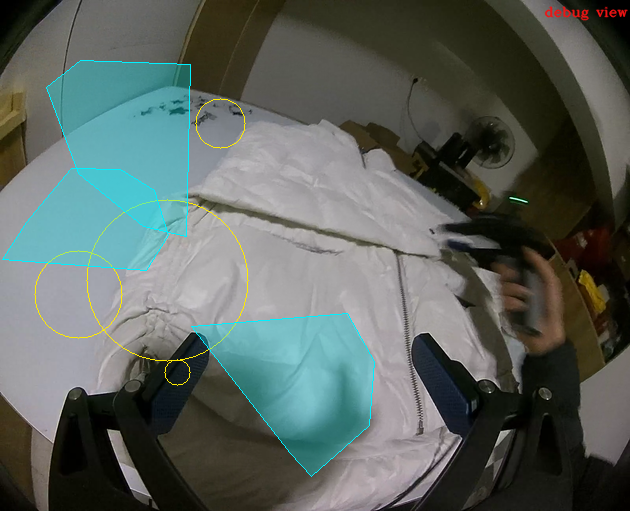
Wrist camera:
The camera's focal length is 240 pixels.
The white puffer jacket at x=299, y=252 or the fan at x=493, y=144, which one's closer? the white puffer jacket
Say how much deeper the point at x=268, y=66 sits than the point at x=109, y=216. about 1.15 metres
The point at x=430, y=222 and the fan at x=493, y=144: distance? about 1.61 metres
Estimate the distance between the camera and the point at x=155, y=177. about 0.27 metres
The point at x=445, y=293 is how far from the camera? about 0.32 metres
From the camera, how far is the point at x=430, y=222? about 0.50 metres
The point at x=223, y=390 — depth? about 0.14 metres
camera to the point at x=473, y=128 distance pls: about 1.34 metres
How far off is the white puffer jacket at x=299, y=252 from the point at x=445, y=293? about 0.23 metres
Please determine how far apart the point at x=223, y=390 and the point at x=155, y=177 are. about 0.29 metres
